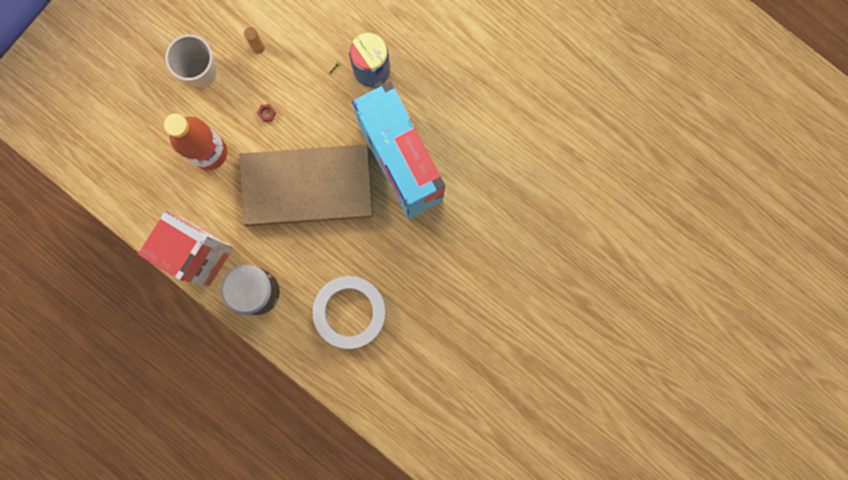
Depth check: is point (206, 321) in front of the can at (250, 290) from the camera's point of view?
No.

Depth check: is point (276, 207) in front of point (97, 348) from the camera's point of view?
Yes.

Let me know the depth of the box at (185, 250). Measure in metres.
1.46 m.

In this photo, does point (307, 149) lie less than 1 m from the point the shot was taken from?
No.

